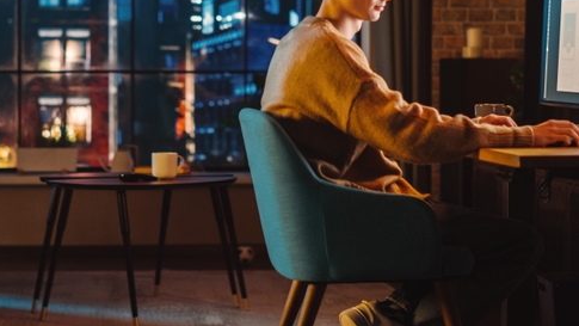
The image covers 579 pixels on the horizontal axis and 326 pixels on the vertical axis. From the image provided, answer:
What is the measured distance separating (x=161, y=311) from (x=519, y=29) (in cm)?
267

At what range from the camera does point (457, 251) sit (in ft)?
8.16

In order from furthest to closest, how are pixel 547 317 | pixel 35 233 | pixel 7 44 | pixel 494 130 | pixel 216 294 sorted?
1. pixel 7 44
2. pixel 35 233
3. pixel 216 294
4. pixel 547 317
5. pixel 494 130

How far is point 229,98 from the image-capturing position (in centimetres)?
600

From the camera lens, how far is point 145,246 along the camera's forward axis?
539 cm

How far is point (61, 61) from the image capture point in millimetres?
5777

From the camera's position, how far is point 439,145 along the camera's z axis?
2.38m

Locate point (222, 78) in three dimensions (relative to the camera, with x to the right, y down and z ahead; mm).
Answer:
(-399, -507, 5914)

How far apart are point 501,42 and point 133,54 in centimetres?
202

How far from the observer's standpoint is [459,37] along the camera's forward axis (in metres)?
5.45

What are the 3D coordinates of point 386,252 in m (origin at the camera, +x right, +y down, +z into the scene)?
(0.23, 0.21, 2.43)

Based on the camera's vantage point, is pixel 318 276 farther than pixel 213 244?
No

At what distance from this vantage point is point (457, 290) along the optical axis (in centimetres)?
265

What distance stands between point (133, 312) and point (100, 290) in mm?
824

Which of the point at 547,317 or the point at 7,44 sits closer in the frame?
the point at 547,317

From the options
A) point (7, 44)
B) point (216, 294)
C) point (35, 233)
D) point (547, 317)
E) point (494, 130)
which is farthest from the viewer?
point (7, 44)

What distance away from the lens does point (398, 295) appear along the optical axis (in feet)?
8.79

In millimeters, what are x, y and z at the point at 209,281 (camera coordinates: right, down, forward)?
(-377, 555, 4678)

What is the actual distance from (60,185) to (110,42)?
2.94 metres

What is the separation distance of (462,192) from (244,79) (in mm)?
1576

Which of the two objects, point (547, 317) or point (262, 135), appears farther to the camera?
point (547, 317)

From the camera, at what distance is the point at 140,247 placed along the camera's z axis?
5380 mm

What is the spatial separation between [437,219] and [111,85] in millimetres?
3946
